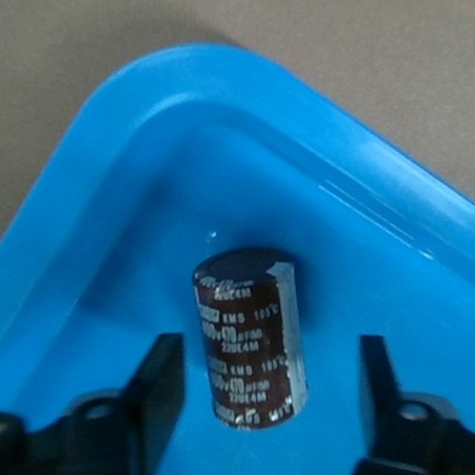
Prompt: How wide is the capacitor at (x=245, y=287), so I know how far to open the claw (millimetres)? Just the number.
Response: 26

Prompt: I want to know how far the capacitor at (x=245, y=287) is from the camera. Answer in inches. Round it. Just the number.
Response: 6

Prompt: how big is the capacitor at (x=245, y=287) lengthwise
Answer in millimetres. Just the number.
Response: 50

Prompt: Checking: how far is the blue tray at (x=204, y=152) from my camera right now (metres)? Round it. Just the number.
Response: 0.16

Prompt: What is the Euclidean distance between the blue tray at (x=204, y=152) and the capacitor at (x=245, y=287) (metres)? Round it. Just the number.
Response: 0.04

